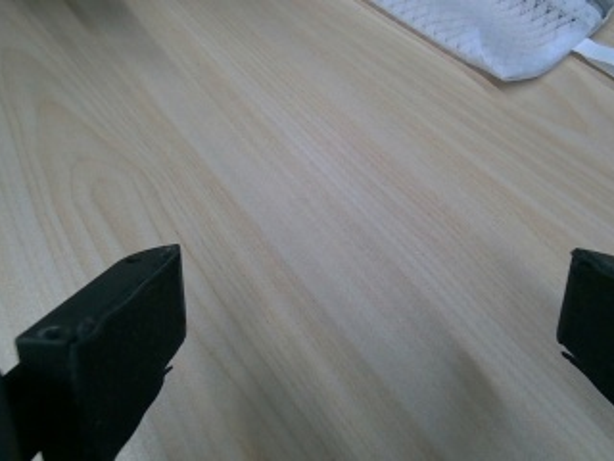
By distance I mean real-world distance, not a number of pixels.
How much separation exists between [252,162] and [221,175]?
0.012 metres

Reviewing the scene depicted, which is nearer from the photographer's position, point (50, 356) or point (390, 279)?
point (50, 356)

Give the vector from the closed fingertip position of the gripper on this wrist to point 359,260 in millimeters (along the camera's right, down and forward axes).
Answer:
(2, 3, 23)

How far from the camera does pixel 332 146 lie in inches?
6.28

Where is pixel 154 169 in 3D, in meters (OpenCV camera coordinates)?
(-0.055, -0.022, 0.156)

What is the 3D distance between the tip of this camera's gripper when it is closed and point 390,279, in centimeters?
2.4

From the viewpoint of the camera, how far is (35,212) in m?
0.147

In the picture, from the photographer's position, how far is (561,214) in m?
0.141

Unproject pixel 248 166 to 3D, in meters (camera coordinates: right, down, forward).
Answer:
(-0.021, -0.024, 0.155)

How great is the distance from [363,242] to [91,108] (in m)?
0.124

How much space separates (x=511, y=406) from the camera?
110 mm

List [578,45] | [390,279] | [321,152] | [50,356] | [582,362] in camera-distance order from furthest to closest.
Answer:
[578,45] → [321,152] → [390,279] → [582,362] → [50,356]

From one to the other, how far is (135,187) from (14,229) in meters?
0.040

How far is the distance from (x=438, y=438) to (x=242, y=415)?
52 millimetres

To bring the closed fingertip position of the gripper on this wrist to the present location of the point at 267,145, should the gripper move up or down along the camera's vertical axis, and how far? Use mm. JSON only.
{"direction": "up", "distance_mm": 39}

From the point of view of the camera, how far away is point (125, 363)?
6.8cm

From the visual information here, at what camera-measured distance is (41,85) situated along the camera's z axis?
0.180 m

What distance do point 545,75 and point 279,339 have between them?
161mm

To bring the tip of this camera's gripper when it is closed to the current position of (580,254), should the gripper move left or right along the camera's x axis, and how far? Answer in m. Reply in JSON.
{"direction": "right", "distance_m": 0.039}

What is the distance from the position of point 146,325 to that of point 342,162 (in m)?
0.101

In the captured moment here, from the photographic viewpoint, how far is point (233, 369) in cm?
11.8

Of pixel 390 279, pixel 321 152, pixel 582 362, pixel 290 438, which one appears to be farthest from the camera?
pixel 321 152

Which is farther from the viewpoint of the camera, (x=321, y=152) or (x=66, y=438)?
(x=321, y=152)

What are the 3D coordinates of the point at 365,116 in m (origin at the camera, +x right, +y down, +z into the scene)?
(0.024, -0.046, 0.168)

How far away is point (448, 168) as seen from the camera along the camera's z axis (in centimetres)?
15.3

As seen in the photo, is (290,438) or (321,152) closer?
(290,438)

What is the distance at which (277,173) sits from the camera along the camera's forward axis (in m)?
0.153
